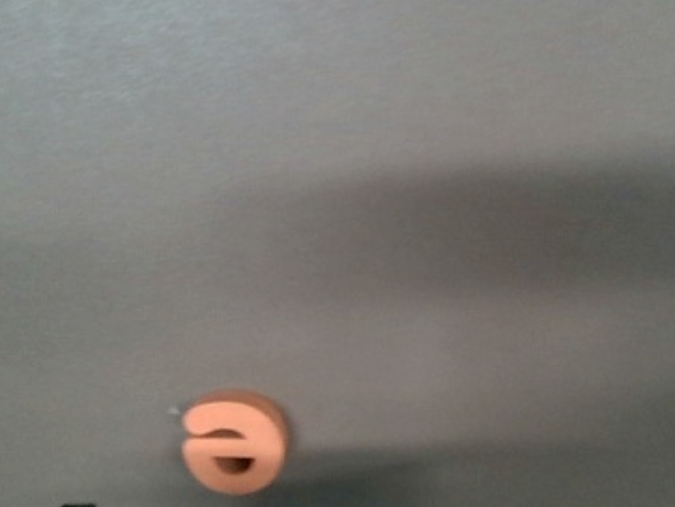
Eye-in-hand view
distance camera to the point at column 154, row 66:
17.1cm
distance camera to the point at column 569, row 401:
17.6cm
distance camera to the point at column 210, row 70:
16.9cm
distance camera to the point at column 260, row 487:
18.1cm
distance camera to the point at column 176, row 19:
16.8cm
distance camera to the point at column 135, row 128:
17.4cm
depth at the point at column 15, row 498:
19.9cm
